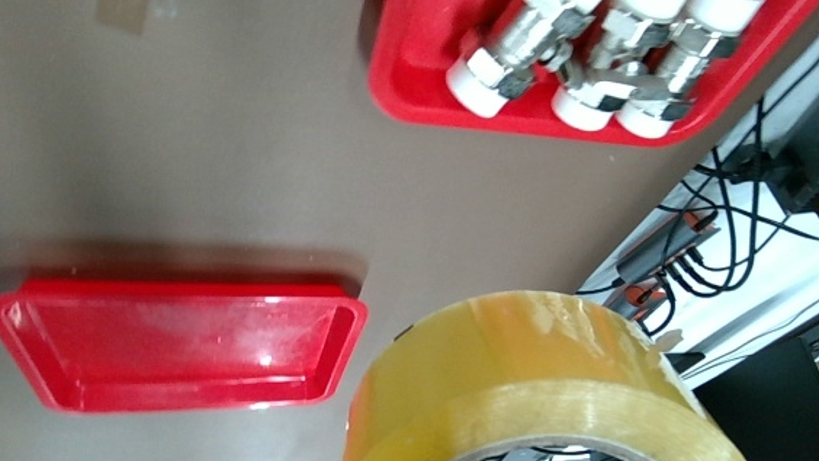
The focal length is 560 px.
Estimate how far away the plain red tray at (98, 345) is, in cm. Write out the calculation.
Actual size ≈ 33.6 cm
Edges: (4, 344), (351, 352)
Apparent size = √((351 − 4)² + (352 − 344)²) = 347 px
Distance = focal length × actual size ÷ apparent size = 560 × 33.6 ÷ 347 = 54.2 cm
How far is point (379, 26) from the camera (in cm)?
31.7
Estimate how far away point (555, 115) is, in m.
0.39
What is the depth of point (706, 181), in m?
0.53
